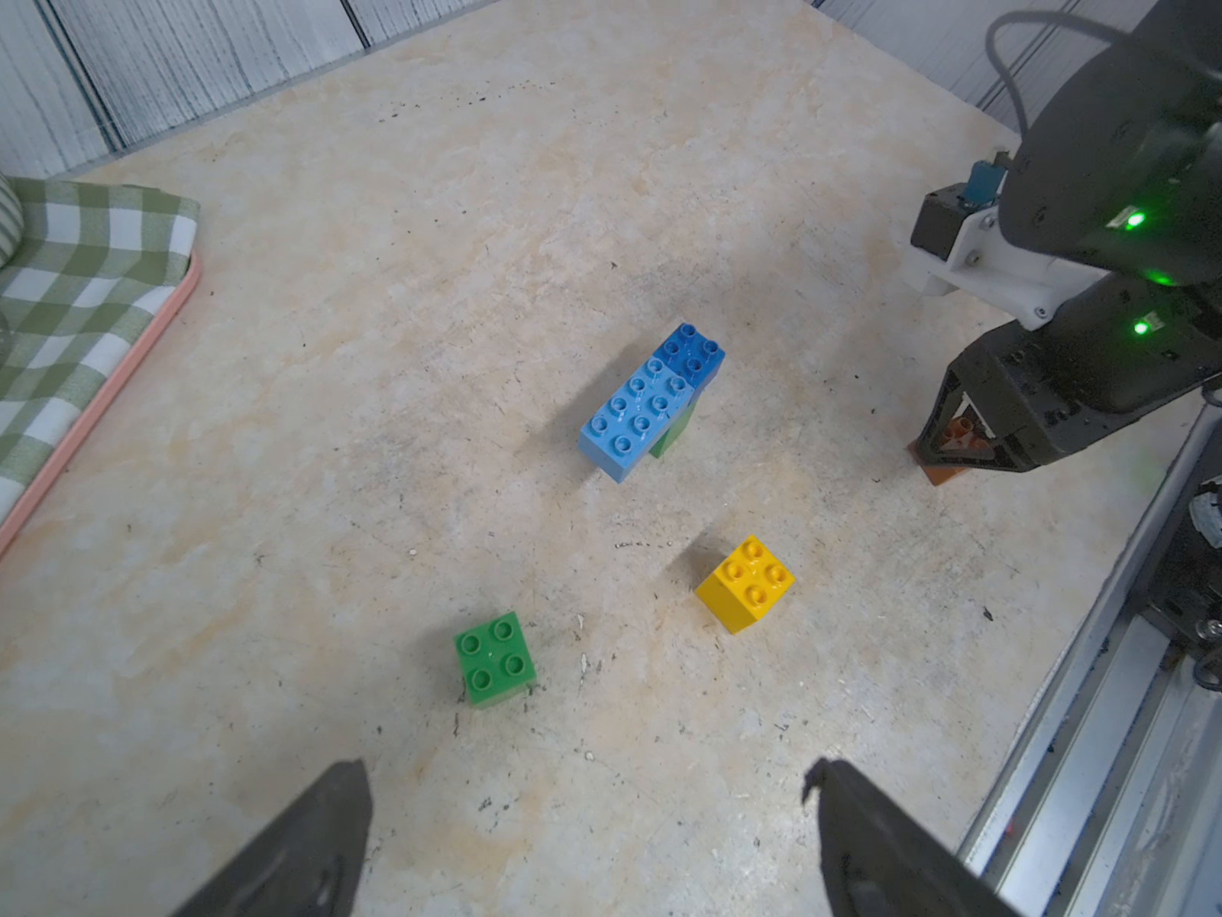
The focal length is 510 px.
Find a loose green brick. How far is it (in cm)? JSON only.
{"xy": [494, 659], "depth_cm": 23.8}
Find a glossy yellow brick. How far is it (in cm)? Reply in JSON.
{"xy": [746, 584], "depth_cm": 26.3}
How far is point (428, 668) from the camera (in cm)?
27.0
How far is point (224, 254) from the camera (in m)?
0.367
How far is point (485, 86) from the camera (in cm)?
46.6
